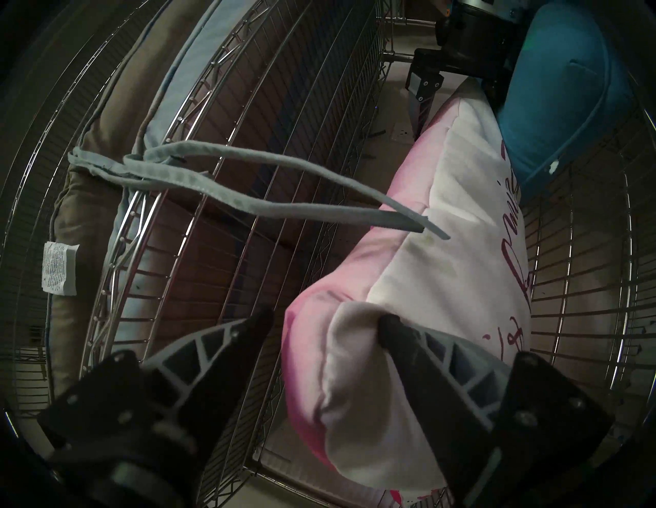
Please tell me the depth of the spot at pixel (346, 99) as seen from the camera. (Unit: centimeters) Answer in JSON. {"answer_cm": 50.0}
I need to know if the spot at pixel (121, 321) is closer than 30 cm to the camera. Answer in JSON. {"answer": true}
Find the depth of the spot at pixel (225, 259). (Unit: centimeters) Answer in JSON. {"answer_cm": 28.3}
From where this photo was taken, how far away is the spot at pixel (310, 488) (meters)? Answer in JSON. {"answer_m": 0.489}
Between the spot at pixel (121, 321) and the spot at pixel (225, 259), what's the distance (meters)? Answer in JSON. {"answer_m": 0.129}
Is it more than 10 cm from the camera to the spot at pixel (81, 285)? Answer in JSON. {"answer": true}
